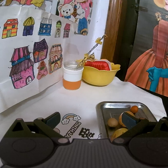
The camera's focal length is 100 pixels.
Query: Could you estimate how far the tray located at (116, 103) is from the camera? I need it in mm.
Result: approximately 331 millimeters
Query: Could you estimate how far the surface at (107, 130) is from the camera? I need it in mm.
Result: approximately 235 millimeters
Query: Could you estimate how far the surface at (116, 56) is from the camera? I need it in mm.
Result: approximately 654 millimeters
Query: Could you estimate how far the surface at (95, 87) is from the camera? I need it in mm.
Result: approximately 460 millimeters
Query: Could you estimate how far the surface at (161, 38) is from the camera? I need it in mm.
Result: approximately 506 millimeters
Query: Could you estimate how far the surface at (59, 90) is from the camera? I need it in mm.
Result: approximately 392 millimeters
